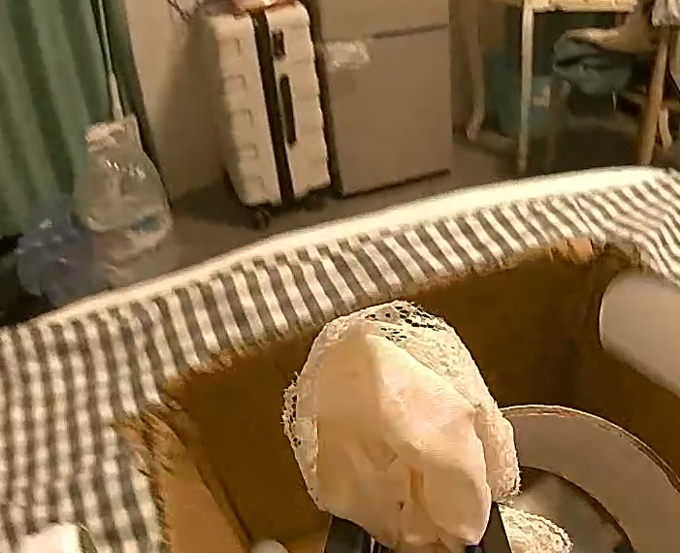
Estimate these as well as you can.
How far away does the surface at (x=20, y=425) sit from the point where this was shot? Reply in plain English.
The camera is 0.40 m from the surface at (x=20, y=425).
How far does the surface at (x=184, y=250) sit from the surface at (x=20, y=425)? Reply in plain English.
Just about 1.38 m.
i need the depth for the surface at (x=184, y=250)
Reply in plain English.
Somewhere near 1.74 m.
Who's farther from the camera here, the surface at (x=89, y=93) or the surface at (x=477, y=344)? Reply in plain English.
The more distant is the surface at (x=89, y=93).
